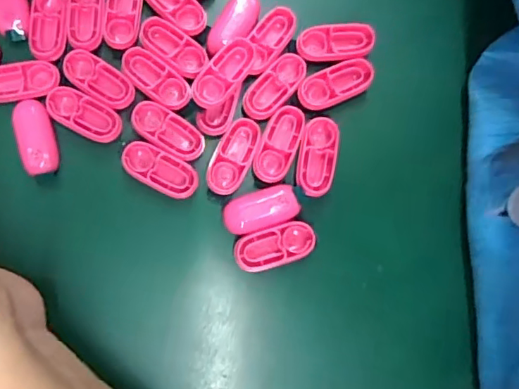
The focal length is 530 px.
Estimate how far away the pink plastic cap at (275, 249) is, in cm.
21.8
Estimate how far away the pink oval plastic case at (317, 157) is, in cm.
22.8
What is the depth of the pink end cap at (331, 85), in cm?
23.5
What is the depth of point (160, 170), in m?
0.220
